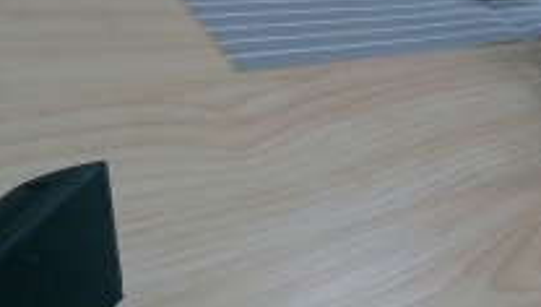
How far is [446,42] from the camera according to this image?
33.1cm

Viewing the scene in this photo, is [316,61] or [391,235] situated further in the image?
[316,61]

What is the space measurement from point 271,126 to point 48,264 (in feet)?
0.547

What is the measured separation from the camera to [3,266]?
66 millimetres

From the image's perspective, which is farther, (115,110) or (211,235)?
(115,110)

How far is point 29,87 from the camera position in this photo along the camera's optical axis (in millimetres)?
228

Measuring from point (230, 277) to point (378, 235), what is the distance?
0.057 metres

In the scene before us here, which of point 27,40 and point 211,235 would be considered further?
point 27,40

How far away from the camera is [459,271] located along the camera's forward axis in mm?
193

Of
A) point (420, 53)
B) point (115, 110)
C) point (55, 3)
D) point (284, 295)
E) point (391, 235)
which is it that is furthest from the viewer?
point (420, 53)

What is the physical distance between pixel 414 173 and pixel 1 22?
18.9cm

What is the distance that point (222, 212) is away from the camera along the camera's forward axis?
0.196 m

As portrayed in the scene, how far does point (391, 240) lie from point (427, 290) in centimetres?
2.3

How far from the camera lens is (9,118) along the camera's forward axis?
0.697 ft

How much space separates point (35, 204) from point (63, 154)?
0.439 feet

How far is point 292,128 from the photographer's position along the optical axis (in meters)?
0.239

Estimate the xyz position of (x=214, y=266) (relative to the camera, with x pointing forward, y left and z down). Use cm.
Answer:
(17.8, 1.7, 3.5)

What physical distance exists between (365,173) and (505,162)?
0.074 meters

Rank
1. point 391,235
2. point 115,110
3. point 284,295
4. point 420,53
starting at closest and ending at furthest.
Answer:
1. point 284,295
2. point 391,235
3. point 115,110
4. point 420,53

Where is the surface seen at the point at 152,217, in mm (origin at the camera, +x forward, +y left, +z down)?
(189, 38, 21)

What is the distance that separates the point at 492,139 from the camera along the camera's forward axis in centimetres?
26.2

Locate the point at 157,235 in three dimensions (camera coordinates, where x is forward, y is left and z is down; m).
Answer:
(0.183, 0.035, 0.026)

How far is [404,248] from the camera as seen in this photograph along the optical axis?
0.647 feet
